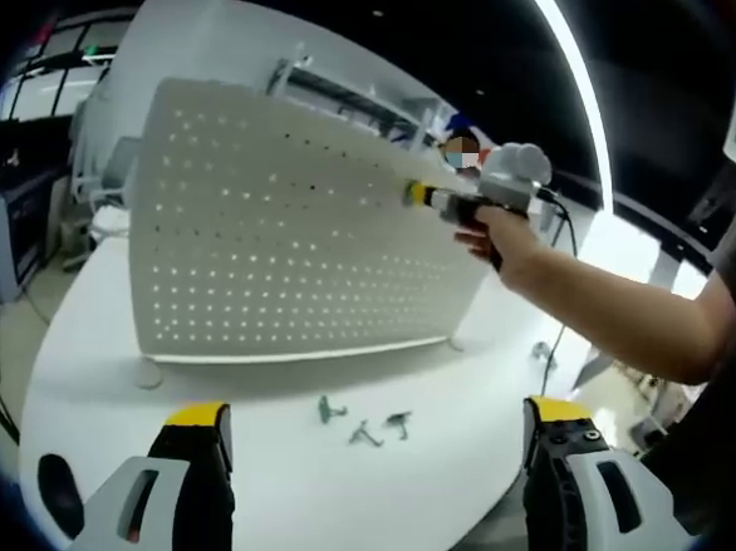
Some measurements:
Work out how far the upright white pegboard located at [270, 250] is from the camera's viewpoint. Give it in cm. Estimated at 32.5 cm.
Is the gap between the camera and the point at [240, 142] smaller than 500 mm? yes
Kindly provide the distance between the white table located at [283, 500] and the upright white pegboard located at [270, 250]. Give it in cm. That's roughly 30.5 cm.
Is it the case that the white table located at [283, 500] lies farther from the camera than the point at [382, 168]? no
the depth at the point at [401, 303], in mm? It's about 511 mm away.
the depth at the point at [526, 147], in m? That's 0.216 m.
